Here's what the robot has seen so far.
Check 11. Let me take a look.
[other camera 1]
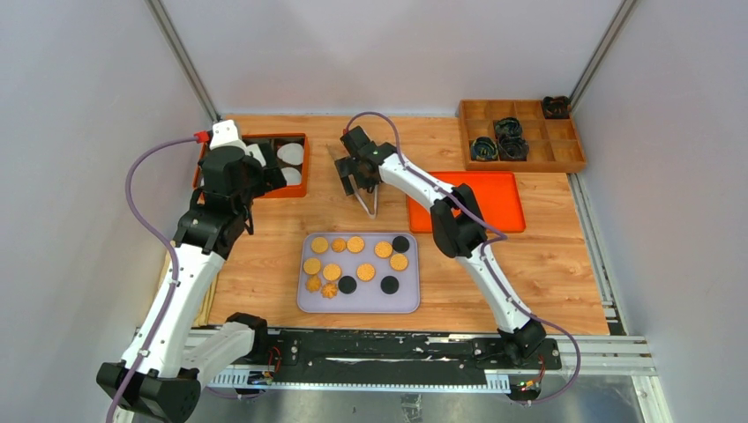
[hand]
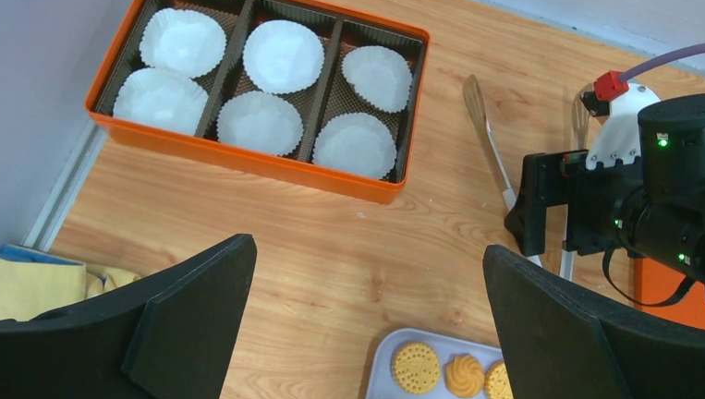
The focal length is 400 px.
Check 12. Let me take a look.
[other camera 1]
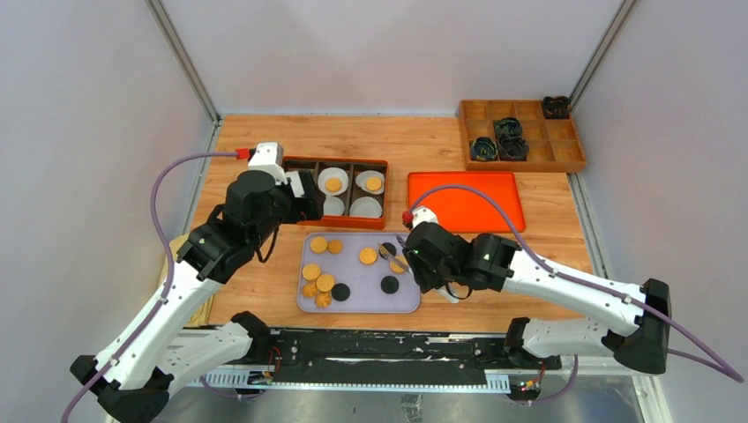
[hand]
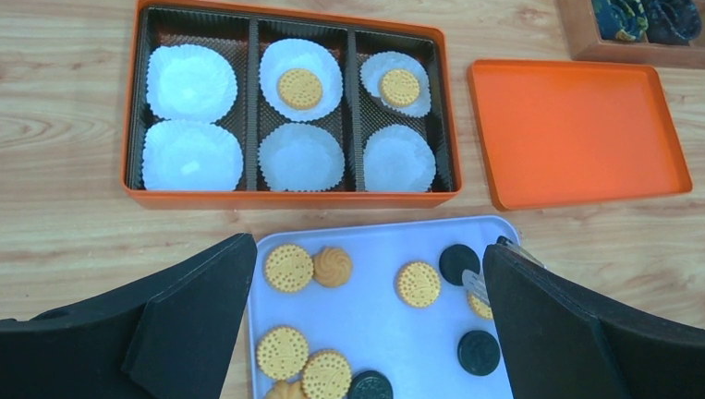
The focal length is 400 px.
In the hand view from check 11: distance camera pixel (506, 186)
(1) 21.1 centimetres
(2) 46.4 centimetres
(2) 46.4 centimetres
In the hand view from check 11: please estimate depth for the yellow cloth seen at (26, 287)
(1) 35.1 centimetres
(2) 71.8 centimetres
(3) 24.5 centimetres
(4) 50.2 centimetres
(1) 35.1 centimetres
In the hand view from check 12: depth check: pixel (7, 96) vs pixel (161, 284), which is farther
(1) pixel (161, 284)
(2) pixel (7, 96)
(2) pixel (7, 96)
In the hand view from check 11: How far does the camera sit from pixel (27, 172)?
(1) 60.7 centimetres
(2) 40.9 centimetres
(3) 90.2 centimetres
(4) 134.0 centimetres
(2) 40.9 centimetres
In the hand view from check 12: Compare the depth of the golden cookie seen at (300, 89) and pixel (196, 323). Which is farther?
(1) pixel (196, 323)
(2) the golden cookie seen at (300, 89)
(2) the golden cookie seen at (300, 89)
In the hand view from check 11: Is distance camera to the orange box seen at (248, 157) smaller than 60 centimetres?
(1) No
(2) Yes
(2) Yes
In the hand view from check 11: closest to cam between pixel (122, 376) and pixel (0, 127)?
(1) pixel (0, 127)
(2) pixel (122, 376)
(2) pixel (122, 376)
